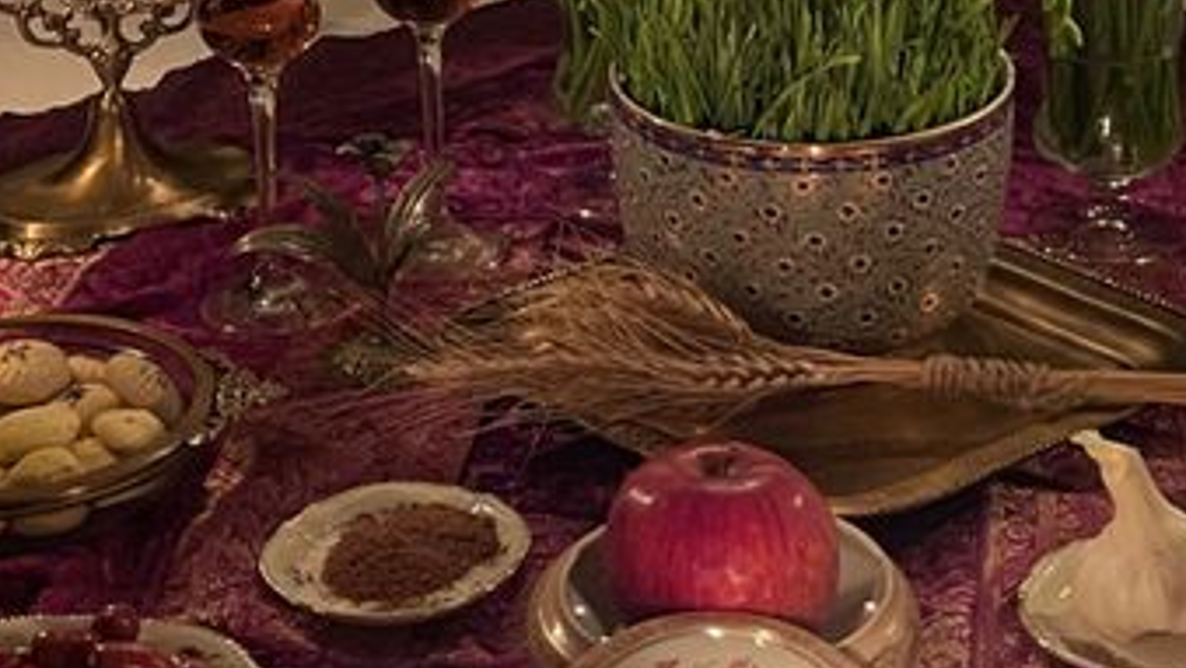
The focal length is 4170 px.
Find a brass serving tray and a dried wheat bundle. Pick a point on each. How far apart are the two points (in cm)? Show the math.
Brass serving tray: at (970, 424), depth: about 150.4 cm
Dried wheat bundle: at (729, 368), depth: about 147.4 cm
Offset across the image: about 9.0 cm
Depth offset = 150.4 - 147.4 = 3.0 cm
Distance = sqrt(offset across the image^2 + depth offset^2) = sqrt(9.0^2 + 3.0^2) = 9.5 cm
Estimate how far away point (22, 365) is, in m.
1.518
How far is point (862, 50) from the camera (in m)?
1.499
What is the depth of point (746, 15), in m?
1.518
